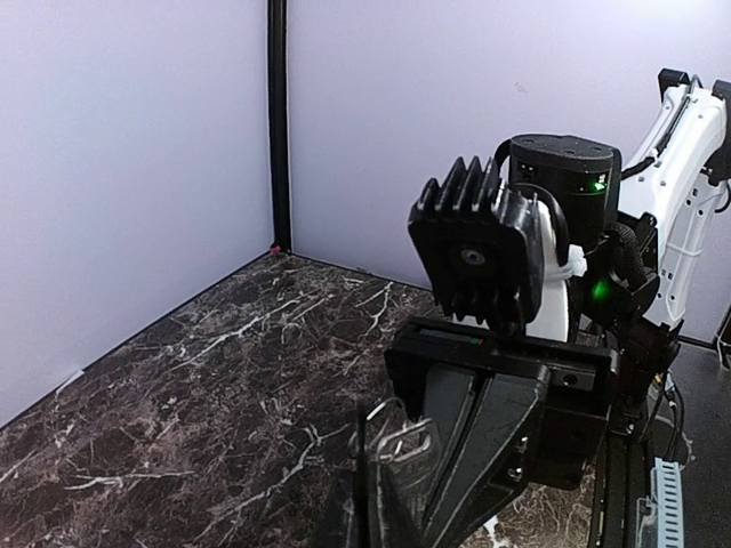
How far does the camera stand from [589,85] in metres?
0.512

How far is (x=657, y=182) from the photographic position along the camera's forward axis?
0.233 metres

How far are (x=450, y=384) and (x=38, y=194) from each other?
1.865 ft

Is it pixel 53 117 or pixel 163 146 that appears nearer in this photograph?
pixel 53 117

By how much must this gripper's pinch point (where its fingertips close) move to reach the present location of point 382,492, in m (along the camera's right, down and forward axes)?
(0.003, -0.006, -0.015)

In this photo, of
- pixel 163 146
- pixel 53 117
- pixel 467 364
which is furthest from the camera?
pixel 163 146

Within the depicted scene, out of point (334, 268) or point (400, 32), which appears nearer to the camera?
point (400, 32)

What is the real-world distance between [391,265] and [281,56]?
521 millimetres

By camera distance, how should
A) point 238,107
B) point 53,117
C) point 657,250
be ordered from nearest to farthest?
point 657,250, point 53,117, point 238,107

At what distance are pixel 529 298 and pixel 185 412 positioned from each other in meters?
0.474

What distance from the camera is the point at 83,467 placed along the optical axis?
35.4cm

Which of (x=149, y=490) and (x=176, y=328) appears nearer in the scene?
(x=149, y=490)

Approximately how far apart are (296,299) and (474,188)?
2.056 ft

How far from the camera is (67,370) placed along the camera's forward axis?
1.637ft

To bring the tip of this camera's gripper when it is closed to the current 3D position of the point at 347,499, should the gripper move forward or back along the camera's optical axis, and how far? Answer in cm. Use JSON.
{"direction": "back", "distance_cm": 1.7}

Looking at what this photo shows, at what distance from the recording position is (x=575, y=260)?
0.123 meters

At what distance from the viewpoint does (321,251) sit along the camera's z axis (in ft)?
3.070

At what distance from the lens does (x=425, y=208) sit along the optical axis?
10.2 centimetres

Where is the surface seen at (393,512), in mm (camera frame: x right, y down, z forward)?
(8, 48, 70)

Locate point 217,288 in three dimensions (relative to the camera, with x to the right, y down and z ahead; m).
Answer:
(-0.272, 0.024, 0.737)

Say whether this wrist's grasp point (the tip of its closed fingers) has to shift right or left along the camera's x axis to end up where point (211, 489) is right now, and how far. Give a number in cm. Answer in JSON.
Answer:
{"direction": "left", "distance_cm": 15.9}

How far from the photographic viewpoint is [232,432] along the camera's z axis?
1.430ft

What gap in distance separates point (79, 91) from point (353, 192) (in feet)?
1.865

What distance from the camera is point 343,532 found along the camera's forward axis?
0.064 metres

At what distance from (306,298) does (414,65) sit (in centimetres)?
47.5

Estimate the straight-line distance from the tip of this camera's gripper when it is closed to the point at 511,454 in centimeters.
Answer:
7.2

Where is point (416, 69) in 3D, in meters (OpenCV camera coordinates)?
(0.110, -0.380, 0.647)
